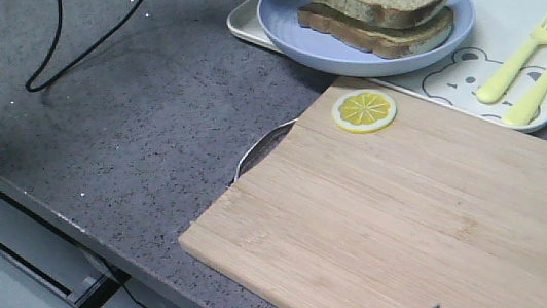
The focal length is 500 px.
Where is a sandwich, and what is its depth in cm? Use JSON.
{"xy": [394, 26], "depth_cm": 48.7}
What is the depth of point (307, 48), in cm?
53.4
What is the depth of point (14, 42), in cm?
62.6
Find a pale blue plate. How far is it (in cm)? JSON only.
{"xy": [280, 18], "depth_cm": 55.6}
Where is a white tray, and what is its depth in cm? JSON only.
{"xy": [506, 18], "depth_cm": 56.1}
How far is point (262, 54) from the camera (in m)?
0.566
